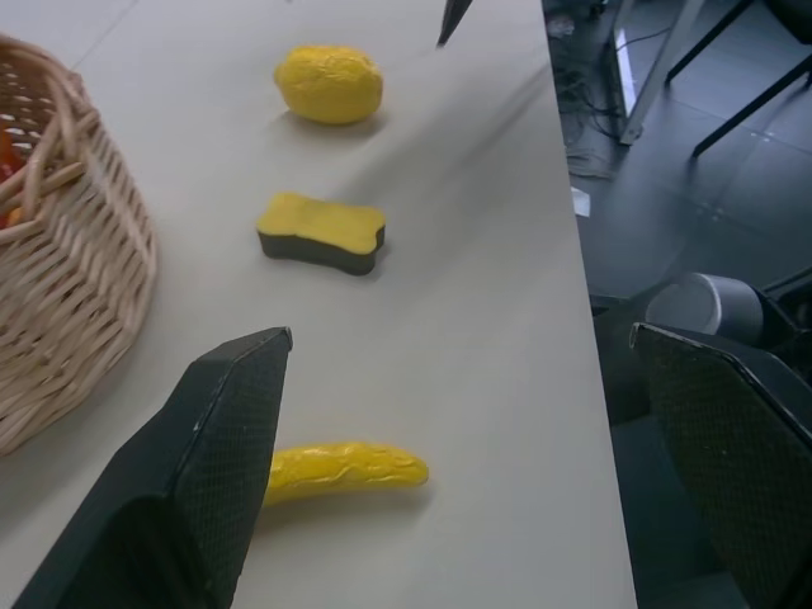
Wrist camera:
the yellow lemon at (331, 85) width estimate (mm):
50
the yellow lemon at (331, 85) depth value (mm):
335
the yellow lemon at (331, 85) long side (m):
0.073
